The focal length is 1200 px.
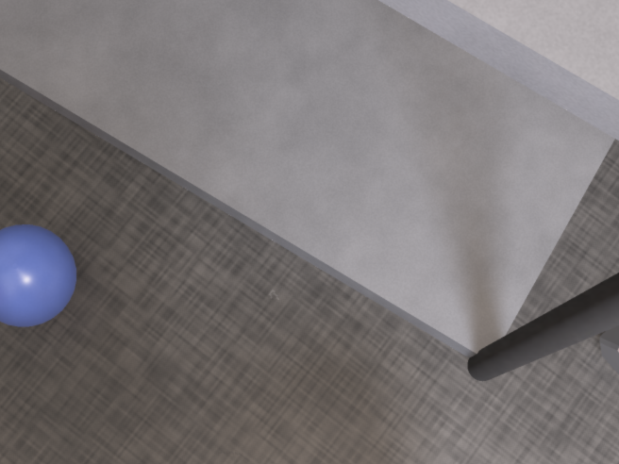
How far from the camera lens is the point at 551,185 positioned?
53.0 centimetres

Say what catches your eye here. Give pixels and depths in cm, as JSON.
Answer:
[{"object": "ball", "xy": [24, 275], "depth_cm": 48.1}]

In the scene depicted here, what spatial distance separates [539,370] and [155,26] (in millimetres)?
228

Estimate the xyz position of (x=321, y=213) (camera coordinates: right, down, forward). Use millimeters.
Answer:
(5, -8, 520)

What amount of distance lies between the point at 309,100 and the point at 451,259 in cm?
9.4

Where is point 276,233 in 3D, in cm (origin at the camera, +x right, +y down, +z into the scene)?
(-1.4, 0.1, 51.7)

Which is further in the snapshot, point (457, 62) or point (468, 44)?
point (457, 62)

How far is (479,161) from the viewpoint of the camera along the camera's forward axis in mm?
530

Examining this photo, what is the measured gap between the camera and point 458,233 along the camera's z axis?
1.714 ft

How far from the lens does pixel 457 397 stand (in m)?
0.525

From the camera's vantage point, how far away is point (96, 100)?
52.5 centimetres

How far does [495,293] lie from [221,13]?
0.174 metres

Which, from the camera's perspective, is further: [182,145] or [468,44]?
[182,145]

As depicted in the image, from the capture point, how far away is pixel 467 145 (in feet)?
1.742

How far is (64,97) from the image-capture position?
52.4 centimetres

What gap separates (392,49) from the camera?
0.538 m

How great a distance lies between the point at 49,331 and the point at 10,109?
0.335ft
